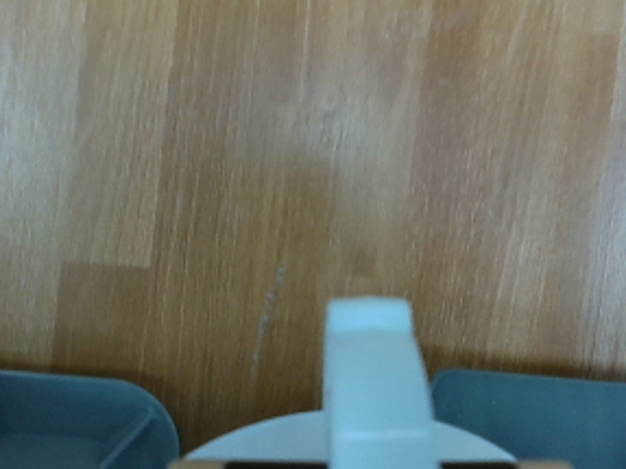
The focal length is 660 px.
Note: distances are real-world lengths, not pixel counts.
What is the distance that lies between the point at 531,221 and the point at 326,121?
7.8cm

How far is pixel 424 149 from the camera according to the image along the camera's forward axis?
0.223m

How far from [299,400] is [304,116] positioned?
0.095m

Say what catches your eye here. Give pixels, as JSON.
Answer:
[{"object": "white mug", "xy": [378, 402]}]

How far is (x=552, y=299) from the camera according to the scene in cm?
23.2

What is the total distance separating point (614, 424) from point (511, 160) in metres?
0.092

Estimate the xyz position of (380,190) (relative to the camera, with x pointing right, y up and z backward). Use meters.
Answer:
(0.023, 0.015, -0.222)

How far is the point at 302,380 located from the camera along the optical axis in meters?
0.224

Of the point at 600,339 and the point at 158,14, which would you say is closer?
the point at 158,14

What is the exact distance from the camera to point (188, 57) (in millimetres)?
212

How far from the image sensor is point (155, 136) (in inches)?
8.39

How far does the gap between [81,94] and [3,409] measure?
0.098 meters

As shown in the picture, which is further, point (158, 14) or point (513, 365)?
point (513, 365)

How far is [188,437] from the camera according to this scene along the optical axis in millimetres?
221

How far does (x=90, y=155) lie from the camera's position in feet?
0.693

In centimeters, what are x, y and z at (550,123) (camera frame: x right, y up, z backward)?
(8.0, 3.8, -22.7)

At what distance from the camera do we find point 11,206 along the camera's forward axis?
0.210 meters
